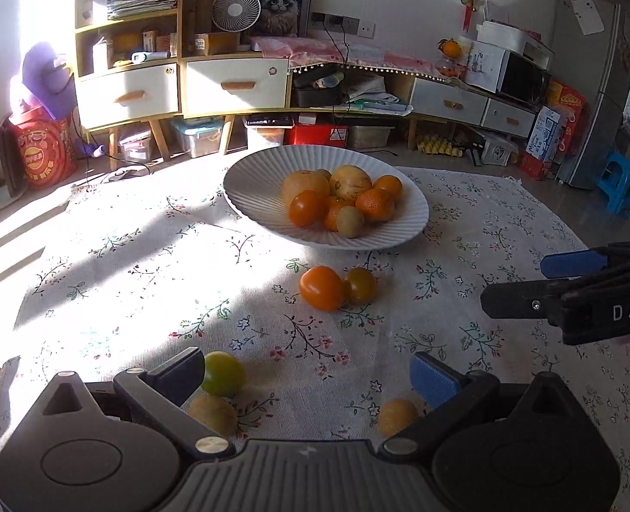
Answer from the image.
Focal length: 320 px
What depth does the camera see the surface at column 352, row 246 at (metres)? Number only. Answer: 0.257
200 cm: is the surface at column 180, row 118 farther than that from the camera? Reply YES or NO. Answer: NO.
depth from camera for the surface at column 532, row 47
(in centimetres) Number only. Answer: 112.3
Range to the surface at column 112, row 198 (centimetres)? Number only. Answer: 32.1
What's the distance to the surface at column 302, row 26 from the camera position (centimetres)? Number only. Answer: 110.9
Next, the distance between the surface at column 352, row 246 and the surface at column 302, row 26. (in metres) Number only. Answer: 1.294
